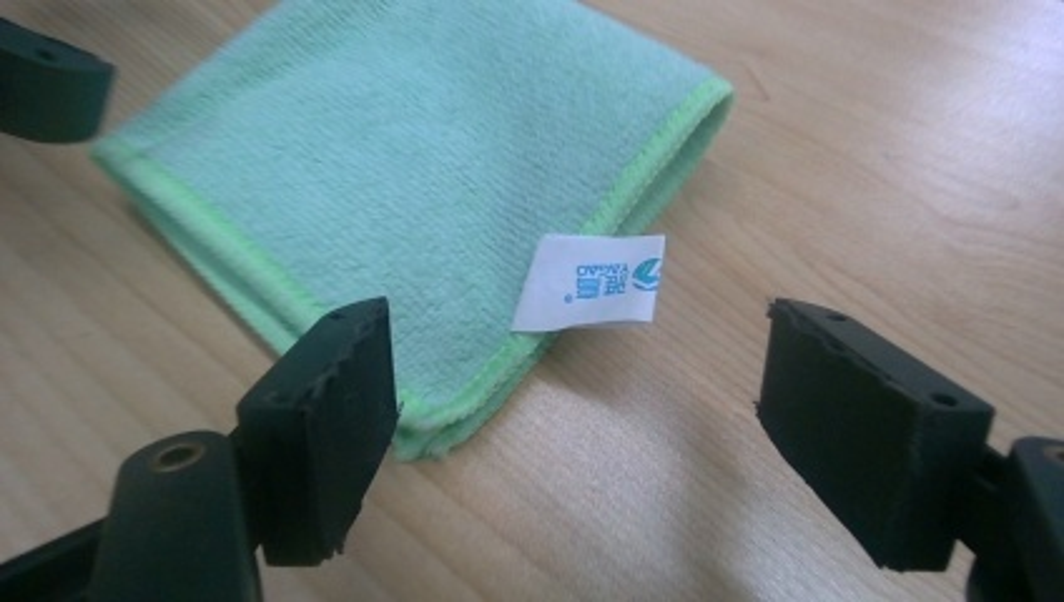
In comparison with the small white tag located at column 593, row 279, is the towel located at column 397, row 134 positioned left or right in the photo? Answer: left
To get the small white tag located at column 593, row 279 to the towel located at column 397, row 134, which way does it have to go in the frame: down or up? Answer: up
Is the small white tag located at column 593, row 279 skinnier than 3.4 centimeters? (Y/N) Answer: Y.
